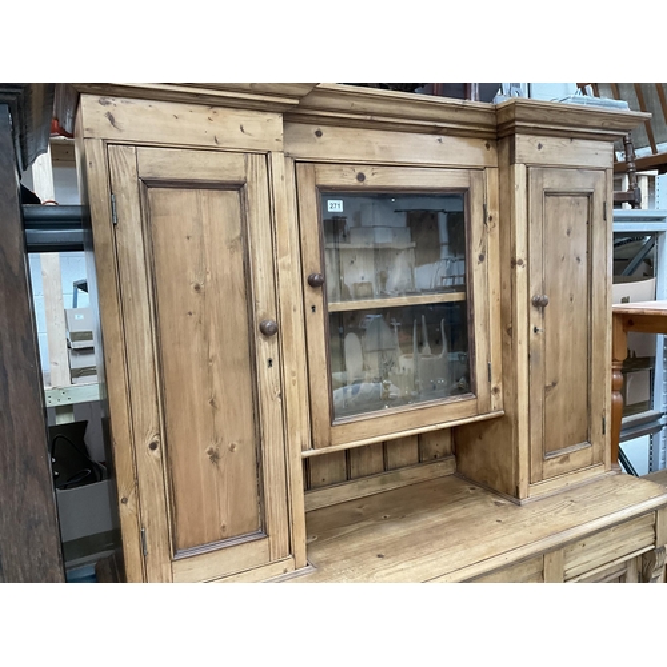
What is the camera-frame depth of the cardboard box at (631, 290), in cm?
243.0
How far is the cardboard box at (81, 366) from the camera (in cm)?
186.1
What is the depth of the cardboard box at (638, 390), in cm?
254.1
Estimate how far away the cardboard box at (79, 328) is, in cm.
185.1
